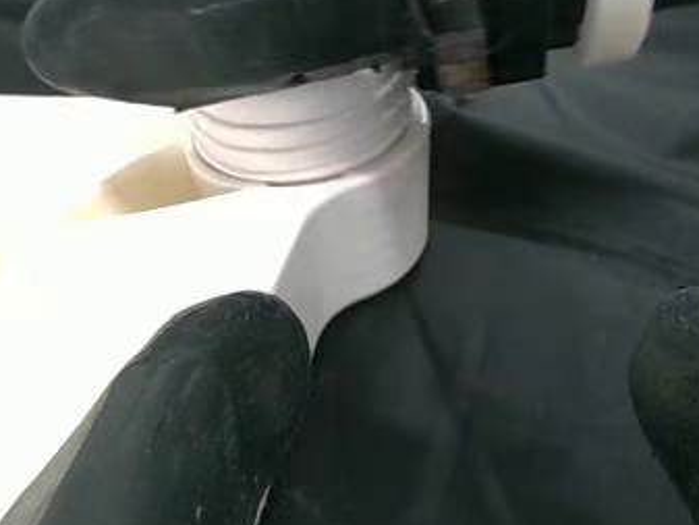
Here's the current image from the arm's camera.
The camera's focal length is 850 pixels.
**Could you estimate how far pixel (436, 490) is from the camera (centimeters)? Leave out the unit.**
14

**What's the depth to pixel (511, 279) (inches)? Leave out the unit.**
7

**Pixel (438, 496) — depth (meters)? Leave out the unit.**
0.14

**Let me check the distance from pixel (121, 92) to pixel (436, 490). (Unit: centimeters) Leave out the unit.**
9

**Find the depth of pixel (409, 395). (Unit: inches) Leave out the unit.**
6

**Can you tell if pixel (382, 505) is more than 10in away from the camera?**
no

